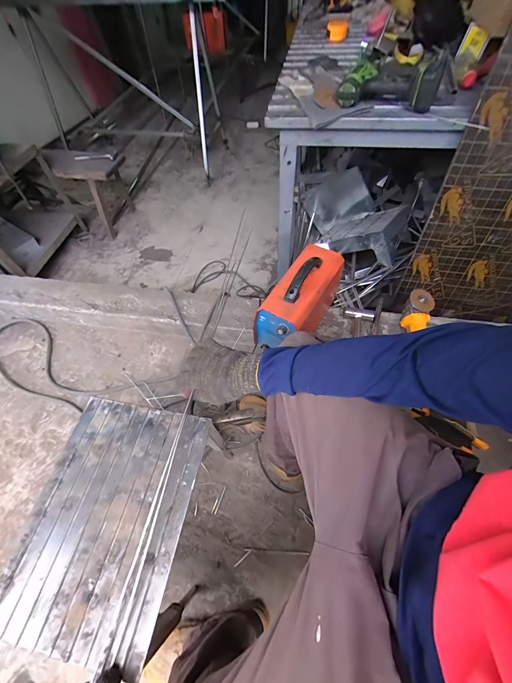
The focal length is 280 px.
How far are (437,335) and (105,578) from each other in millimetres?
565

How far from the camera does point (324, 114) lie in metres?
0.730

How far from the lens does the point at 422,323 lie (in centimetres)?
89.6

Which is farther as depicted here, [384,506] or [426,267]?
[426,267]

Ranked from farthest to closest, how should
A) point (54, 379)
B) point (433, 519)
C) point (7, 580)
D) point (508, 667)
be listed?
point (54, 379) → point (7, 580) → point (433, 519) → point (508, 667)

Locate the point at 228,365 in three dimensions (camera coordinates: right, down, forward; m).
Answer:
(-0.046, 0.041, 0.471)

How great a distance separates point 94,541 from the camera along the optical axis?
0.443m

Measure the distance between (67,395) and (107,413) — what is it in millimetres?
608

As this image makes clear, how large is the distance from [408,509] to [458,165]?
839 mm

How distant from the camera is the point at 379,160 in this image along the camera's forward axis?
1.549m

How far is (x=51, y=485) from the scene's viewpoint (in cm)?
48.4

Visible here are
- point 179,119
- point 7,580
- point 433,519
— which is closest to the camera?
point 433,519

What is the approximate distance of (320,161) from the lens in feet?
5.959

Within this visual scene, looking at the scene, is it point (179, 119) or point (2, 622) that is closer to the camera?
point (2, 622)

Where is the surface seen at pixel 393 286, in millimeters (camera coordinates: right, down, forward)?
(634, -253, 1290)

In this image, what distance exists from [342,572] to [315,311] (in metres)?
0.787

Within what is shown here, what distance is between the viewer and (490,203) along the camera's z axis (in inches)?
31.14

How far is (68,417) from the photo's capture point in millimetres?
968

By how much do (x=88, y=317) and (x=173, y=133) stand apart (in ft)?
6.451

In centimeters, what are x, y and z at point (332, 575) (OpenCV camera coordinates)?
(9.6, 29.2, 34.9)

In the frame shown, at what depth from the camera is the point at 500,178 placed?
744 mm

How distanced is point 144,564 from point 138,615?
5.7 centimetres

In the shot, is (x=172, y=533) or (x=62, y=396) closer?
(x=172, y=533)
